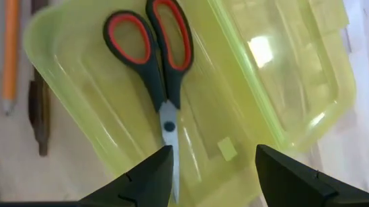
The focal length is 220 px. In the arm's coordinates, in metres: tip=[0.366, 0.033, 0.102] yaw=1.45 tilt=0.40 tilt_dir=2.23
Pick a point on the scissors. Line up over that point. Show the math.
Scissors: at (172, 81)
Going straight down, the gripper lands at: (179, 131)
Offset right in the image ≈ -0.007 m
Offset up in the image ≈ 0.047 m
Image right, in the arm's axes = (cos(yaw), sin(yaw)) = (cos(1.45), sin(1.45)) = (0.121, 0.993)
Image up, in the arm's axes = (-sin(yaw), cos(yaw)) = (-0.993, 0.121)
Move = offset right × image right + offset up × image up = -0.007 × (0.121, 0.993) + 0.047 × (-0.993, 0.121) = (-0.048, -0.001) m
New position = tip + move = (0.366, 0.033) + (-0.048, -0.001) = (0.318, 0.032) m
Length of the move = √((-0.048)² + (-0.001)²) = 0.048 m
Lined up before the move (within 0.02 m)? 0.048 ≥ 0.02, so no
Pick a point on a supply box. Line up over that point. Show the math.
Supply box: at (281, 87)
Going straight down, the gripper lands at: (179, 131)
Offset right in the image ≈ 0.124 m
Offset up in the image ≈ 0.046 m
Image right, in the arm's axes = (cos(yaw), sin(yaw)) = (cos(1.45), sin(1.45)) = (0.121, 0.993)
Image up, in the arm's axes = (-sin(yaw), cos(yaw)) = (-0.993, 0.121)
Move = offset right × image right + offset up × image up = 0.124 × (0.121, 0.993) + 0.046 × (-0.993, 0.121) = (-0.031, 0.129) m
New position = tip + move = (0.366, 0.033) + (-0.031, 0.129) = (0.335, 0.162) m
Length of the move = √((-0.031)² + 0.129²) = 0.133 m
Lined up before the move (within 0.02 m)? 0.133 ≥ 0.02, so no
